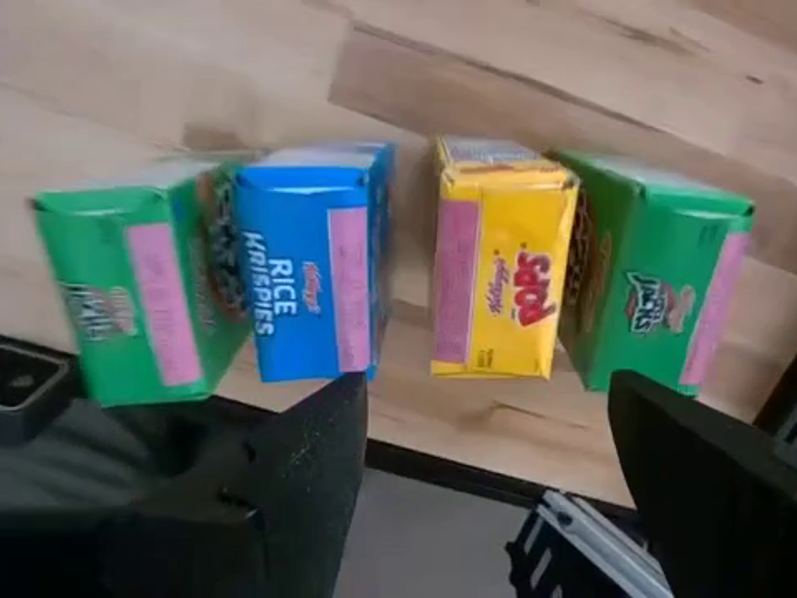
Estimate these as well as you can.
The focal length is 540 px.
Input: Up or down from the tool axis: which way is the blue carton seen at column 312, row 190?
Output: up
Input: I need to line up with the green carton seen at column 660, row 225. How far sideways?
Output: right by 5.5 cm
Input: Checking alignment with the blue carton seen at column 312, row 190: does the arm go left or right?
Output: left
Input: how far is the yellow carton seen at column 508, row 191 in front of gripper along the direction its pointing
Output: 6.8 cm
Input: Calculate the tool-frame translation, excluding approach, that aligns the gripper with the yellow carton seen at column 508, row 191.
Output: right by 0.9 cm, up by 2.9 cm
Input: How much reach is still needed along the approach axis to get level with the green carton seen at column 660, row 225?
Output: 6.7 cm
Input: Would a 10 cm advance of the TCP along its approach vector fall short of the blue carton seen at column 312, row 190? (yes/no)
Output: no
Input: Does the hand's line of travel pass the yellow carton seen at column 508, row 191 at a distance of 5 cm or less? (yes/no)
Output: yes
